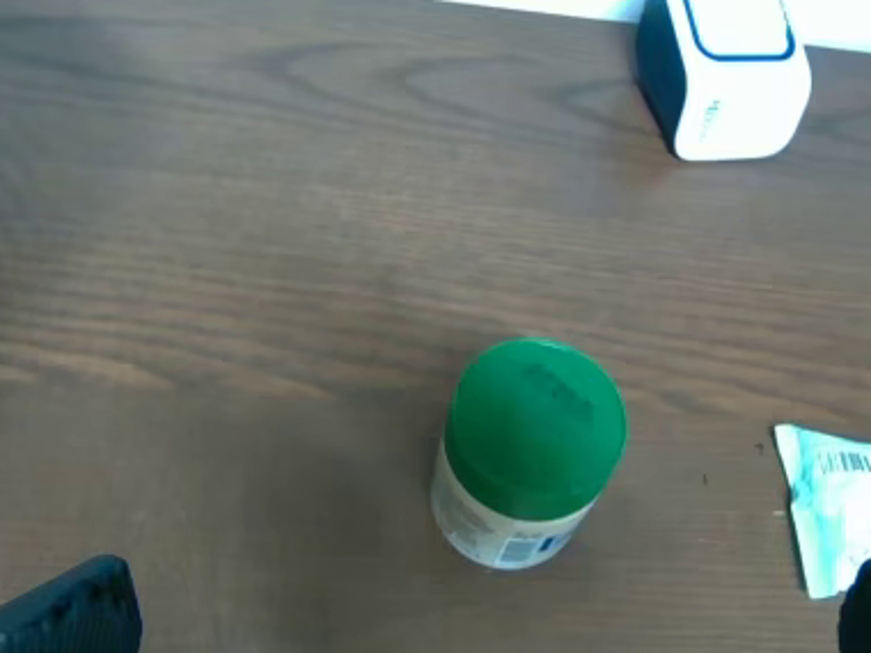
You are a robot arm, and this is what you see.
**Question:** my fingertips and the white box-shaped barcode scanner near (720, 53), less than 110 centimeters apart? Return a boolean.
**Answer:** True

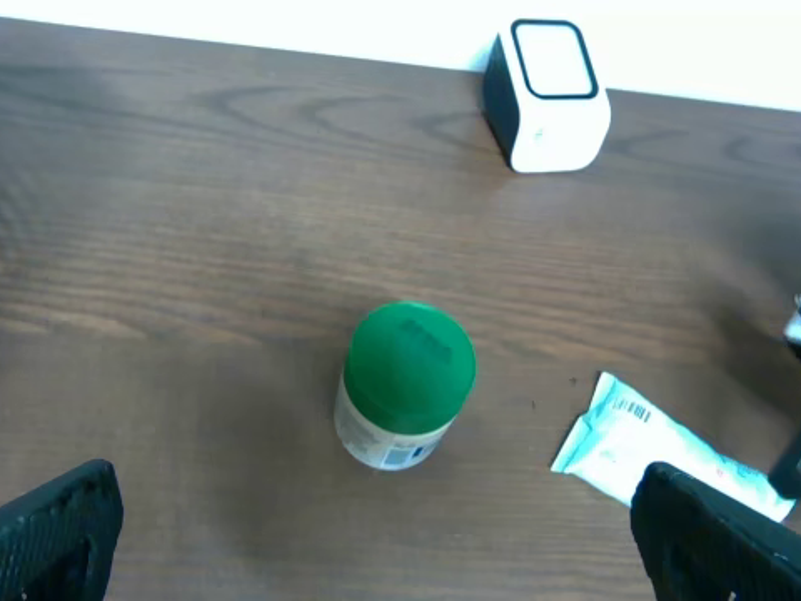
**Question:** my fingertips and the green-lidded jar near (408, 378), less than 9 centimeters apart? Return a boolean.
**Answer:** False

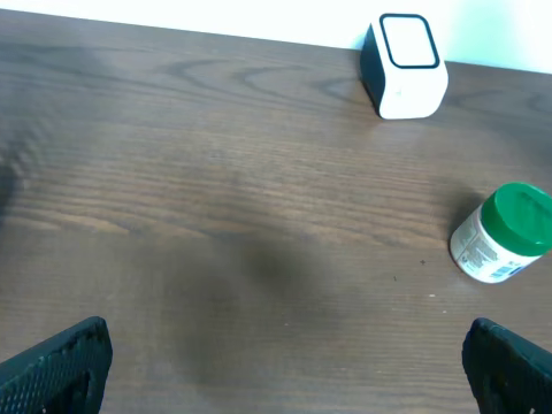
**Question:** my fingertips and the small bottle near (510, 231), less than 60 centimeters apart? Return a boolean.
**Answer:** True

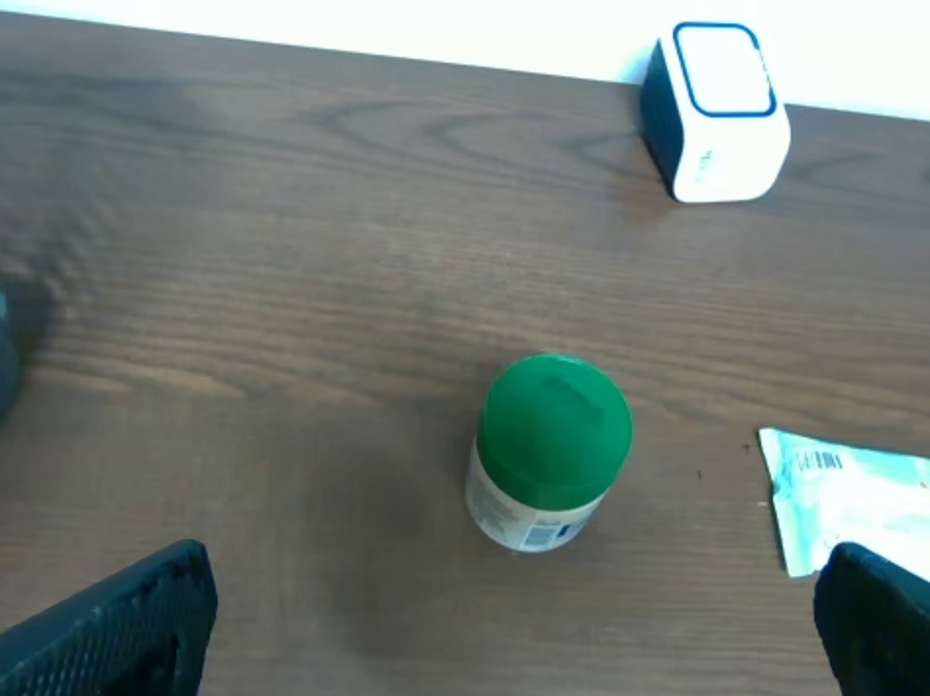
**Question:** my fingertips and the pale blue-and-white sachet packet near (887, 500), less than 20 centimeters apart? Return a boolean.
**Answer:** False

